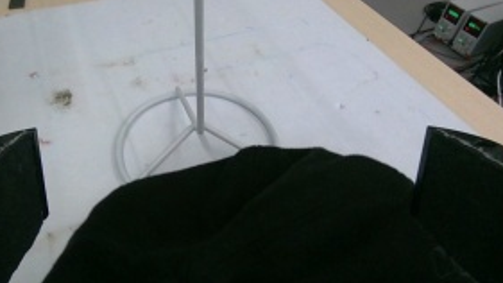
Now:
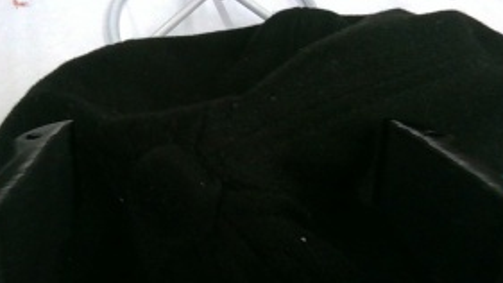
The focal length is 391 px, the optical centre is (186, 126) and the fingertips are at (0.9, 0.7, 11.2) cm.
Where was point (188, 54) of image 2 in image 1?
[179, 189]
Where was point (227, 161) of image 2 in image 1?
out of view
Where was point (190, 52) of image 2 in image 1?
[180, 187]
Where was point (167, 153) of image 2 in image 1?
out of view
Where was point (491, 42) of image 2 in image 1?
[377, 174]
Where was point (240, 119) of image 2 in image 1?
[209, 258]
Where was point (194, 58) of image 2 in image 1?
[183, 191]
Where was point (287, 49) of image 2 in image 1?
[247, 183]
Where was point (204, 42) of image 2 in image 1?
[190, 176]
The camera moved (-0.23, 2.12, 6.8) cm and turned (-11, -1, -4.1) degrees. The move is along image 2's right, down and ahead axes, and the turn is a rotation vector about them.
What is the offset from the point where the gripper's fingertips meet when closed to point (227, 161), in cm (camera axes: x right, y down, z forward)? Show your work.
Same point in image 1: out of view, so can't triangulate
Depth ≈ 10.2 cm
Right of the camera = (x − centre x) × depth ÷ focal length = (227 − 186) × 10.2 ÷ 391 = 1.1 cm
Down from the camera = (y − centre y) × depth ÷ focal length = (161 − 126) × 10.2 ÷ 391 = 0.9 cm
Offset = (right, down, depth) − fingertips = (1.1, 0.9, 10.2) − (0.9, 0.7, 11.2) = (0.2, 0.2, -1.0) cm
Between the fingers? yes
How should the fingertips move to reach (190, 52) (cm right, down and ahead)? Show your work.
Same point in image 1: (180, 187)
Lens distortion: small
Without the rotation = (180, 187) rotated by (11, 1, 4.1) degrees = (185, 111)
Shift in y = 111 − 52 = 59 px
Pixels from centre = 111 − 126 = -15 px
Depth = (focal length × move down − pixels from centre × move ahead) ÷ shift = (391 × 2.12 − (-15) × 6.8) ÷ 59 = (828.92 − (-102)) ÷ 59 = 930.92 ÷ 59 = 15.8 cm
Right of the camera = (x − centre x) × depth ÷ focal length = (190 − 186) × 15.8 ÷ 391 = 0.2 cm
Down from the camera = (y − centre y) × depth ÷ focal length = (52 − 126) × 15.8 ÷ 391 = -3.0 cm
Offset = (right, down, depth) − fingertips = (0.2, -3.0, 15.8) − (0.9, 0.7, 11.2) = (-0.7, -3.7, 4.6) cm
Between the fingers? no
